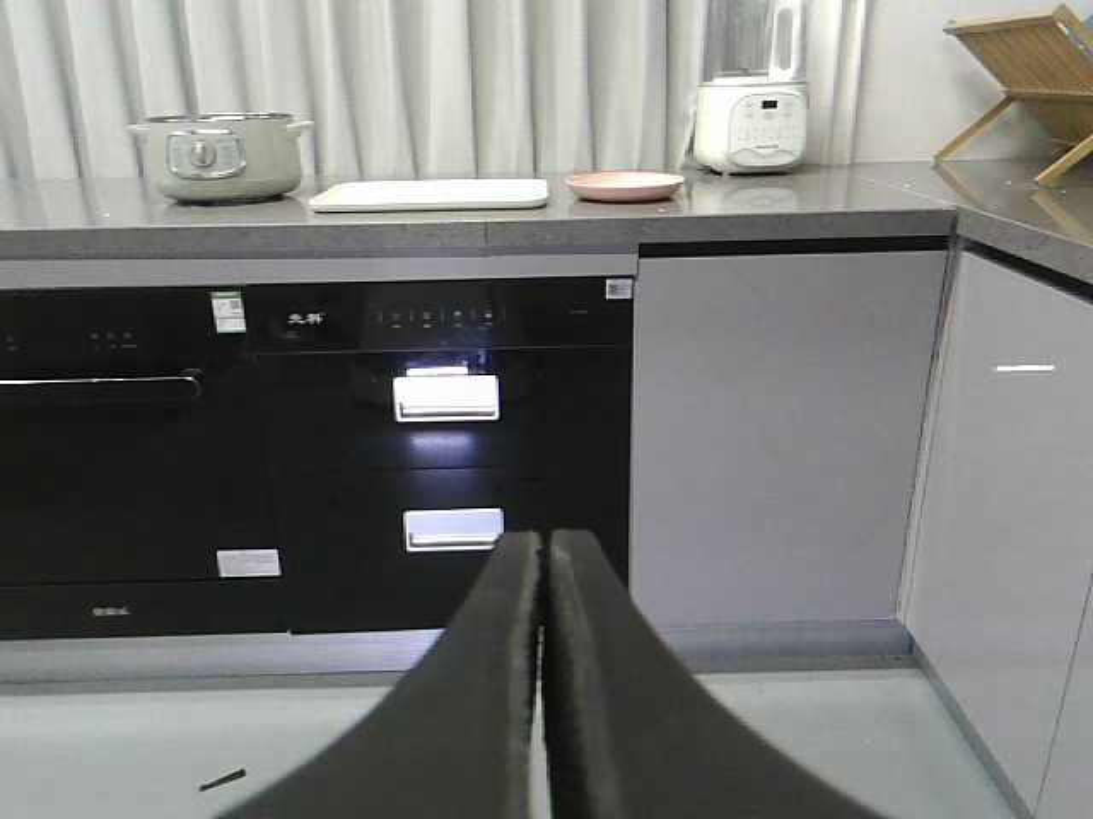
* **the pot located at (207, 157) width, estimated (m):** 0.14
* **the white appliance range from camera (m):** 1.58
